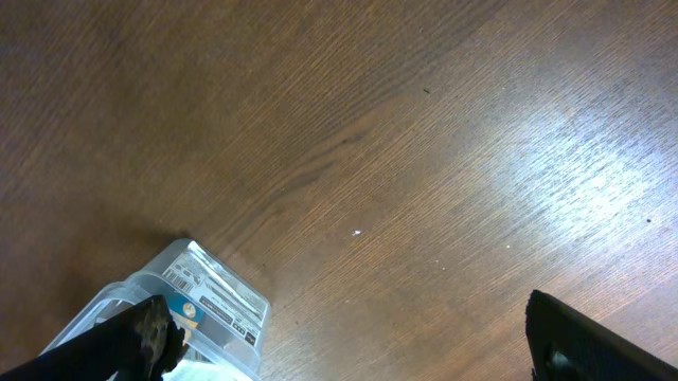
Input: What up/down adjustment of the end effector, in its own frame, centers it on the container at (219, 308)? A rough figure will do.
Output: For the arm to point straight at the container at (219, 308), its up/down shift in the gripper's own frame is 0.13 metres down.
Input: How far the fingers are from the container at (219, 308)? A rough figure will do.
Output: Measured from the fingertips, the container is 0.21 metres away.
